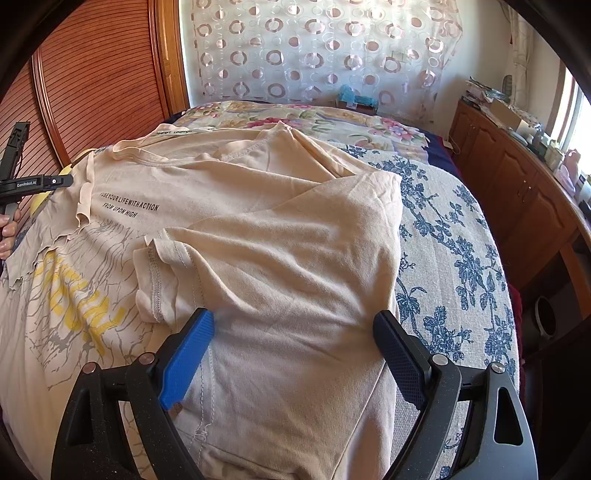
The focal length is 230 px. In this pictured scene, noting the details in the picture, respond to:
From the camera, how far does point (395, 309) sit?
0.124 meters

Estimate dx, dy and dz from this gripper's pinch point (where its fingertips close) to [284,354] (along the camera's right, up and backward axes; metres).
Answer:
(-0.006, -0.014, 0.022)

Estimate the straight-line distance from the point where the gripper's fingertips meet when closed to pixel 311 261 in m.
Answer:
0.033

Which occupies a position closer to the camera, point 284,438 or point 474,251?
point 284,438

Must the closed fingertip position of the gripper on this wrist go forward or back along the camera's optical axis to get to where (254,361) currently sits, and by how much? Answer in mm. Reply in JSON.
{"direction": "back", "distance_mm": 24}

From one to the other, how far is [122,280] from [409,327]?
202 millimetres

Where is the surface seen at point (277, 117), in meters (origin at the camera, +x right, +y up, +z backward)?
(-0.079, 0.668, -0.997)

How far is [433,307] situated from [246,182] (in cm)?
17.7

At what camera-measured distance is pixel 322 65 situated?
4.426ft

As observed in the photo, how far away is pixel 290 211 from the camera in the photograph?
166 mm

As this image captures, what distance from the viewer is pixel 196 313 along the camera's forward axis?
105 millimetres

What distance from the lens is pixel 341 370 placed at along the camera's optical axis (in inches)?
3.96

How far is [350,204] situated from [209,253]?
0.102m

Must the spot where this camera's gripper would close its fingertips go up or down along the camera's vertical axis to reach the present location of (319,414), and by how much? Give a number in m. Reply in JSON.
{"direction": "down", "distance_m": 0.038}

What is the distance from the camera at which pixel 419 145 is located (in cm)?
90.2

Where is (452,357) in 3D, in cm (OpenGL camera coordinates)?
(10.3, -6.8, -11.1)

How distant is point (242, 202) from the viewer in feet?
0.589

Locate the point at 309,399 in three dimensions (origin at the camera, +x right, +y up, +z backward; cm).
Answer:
(0.7, -6.8, -9.2)

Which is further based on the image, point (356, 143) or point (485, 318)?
point (356, 143)

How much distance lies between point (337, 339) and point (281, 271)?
49mm

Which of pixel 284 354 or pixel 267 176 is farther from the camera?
pixel 267 176

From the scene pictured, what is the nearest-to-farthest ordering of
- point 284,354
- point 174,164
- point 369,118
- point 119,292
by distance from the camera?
point 284,354 → point 119,292 → point 174,164 → point 369,118

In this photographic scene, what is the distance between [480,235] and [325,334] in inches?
7.74

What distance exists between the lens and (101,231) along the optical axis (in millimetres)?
169

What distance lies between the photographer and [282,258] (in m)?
0.136

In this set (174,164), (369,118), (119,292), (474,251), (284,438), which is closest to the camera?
(284,438)

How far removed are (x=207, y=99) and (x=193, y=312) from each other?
230.4 centimetres
